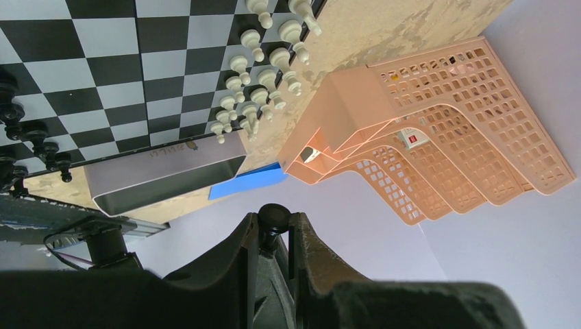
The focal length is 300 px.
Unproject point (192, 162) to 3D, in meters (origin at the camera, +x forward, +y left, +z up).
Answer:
(0.367, 0.128, 0.006)

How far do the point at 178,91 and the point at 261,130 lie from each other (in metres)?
0.23

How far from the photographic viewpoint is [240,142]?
0.40m

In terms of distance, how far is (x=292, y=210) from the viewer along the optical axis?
943mm

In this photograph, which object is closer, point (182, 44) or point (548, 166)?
point (182, 44)

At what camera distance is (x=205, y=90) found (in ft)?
0.92

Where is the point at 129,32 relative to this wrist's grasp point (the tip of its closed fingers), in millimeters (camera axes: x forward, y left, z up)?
(36, 97, 110)

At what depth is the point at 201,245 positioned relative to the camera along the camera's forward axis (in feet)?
2.92

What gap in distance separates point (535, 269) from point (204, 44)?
73.8 cm

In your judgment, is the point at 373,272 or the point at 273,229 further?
the point at 373,272

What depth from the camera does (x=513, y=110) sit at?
1.529ft

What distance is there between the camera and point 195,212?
907 millimetres

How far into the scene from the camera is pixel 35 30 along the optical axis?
15.8 cm

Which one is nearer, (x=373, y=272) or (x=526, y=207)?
(x=526, y=207)

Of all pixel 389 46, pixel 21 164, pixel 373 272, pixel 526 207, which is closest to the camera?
pixel 21 164

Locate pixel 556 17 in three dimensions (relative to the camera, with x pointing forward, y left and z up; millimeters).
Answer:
(407, -364, 208)

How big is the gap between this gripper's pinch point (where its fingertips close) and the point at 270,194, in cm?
80.4

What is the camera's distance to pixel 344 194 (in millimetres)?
976

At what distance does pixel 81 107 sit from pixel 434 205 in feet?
2.35

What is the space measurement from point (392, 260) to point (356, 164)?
1.325ft

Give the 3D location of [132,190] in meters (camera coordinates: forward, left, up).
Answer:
(0.437, 0.243, -0.034)

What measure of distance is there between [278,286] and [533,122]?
1.701ft

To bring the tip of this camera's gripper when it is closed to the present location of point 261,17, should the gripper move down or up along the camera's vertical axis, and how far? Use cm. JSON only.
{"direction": "up", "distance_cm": 13.1}

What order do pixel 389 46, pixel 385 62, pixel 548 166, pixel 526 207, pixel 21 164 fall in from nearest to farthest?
1. pixel 21 164
2. pixel 389 46
3. pixel 385 62
4. pixel 548 166
5. pixel 526 207

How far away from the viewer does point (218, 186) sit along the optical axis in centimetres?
69.9

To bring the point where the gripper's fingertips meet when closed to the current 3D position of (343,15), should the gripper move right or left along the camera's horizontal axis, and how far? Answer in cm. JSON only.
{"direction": "right", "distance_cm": 5.6}

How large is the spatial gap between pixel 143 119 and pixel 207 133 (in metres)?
0.10
